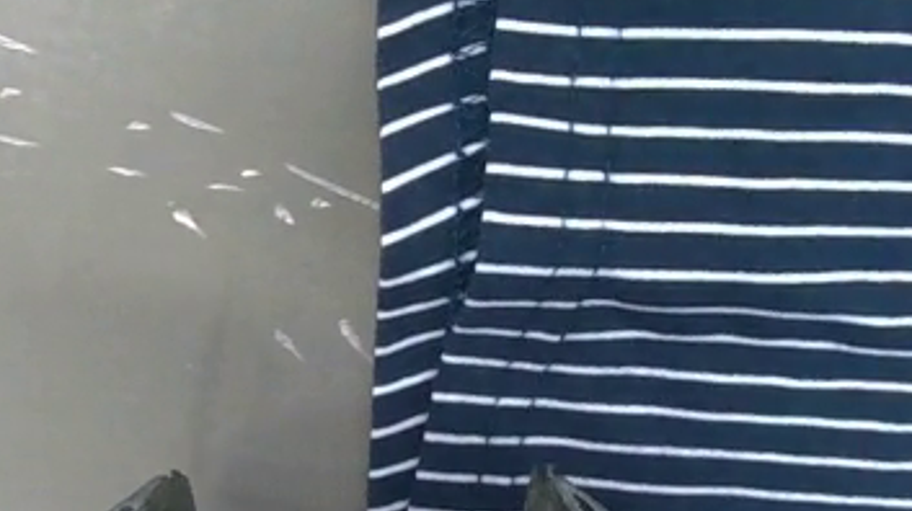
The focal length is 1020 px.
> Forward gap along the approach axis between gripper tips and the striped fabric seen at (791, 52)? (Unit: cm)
3.0 cm
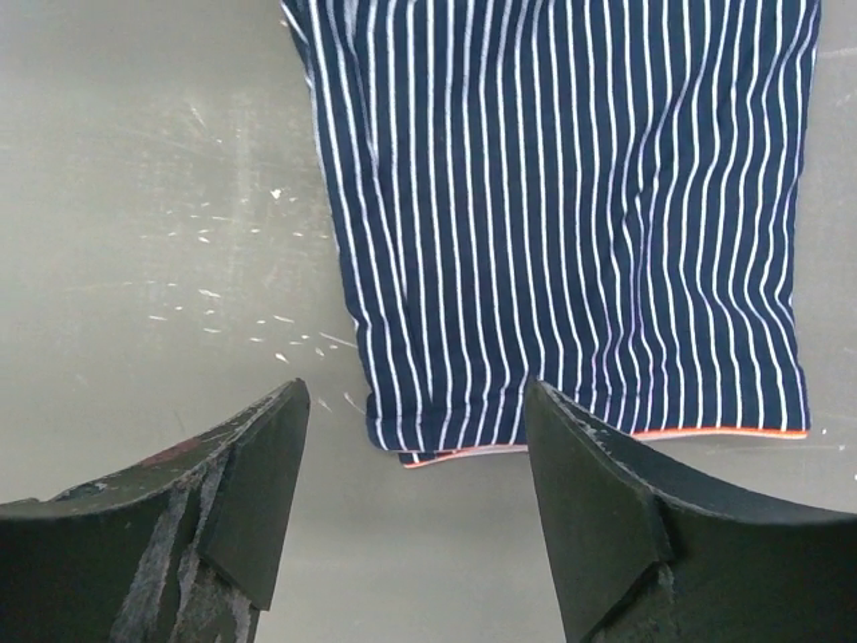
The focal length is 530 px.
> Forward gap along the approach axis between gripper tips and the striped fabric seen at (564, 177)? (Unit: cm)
7.4 cm
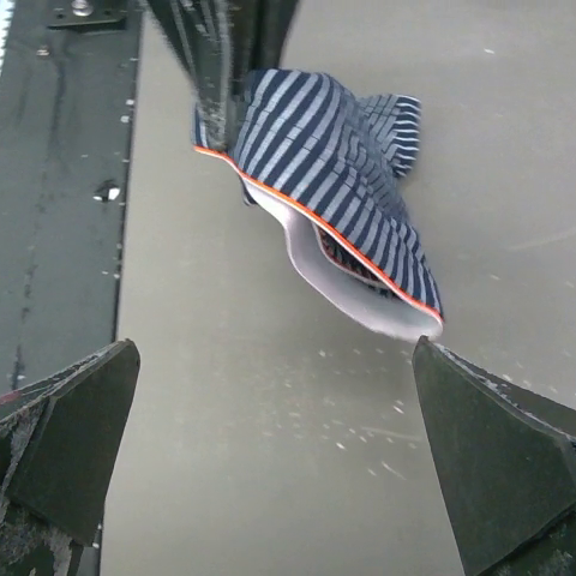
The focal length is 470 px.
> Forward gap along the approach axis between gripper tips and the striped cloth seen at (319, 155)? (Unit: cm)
6.2 cm
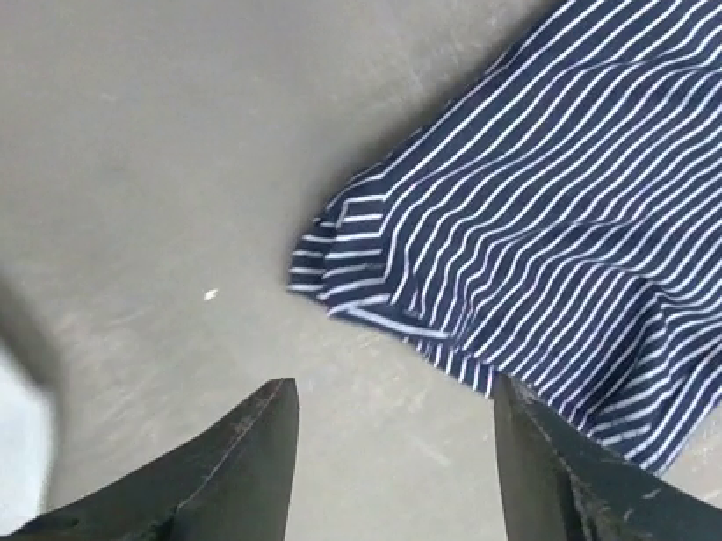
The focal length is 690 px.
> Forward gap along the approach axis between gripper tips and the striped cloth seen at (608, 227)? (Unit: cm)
12.2 cm
